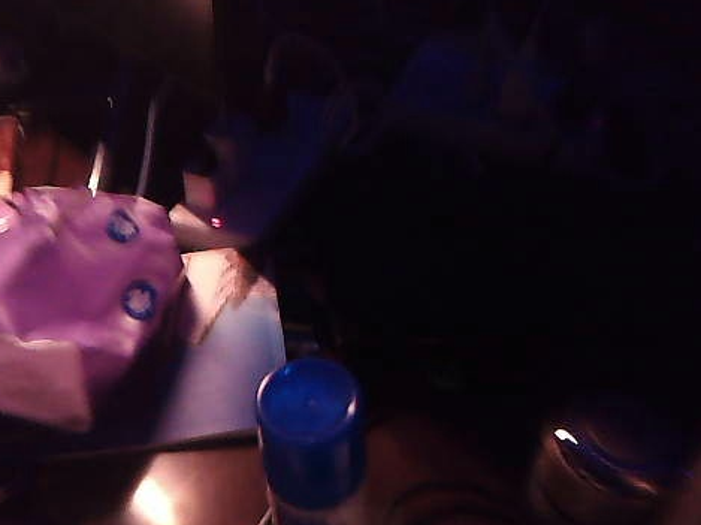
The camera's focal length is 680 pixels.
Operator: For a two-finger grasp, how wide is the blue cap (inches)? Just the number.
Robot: 1.3
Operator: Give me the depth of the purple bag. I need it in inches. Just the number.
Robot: 14.7
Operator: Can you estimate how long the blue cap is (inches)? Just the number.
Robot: 2.0
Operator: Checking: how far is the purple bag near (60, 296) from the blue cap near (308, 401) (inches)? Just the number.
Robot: 7.8
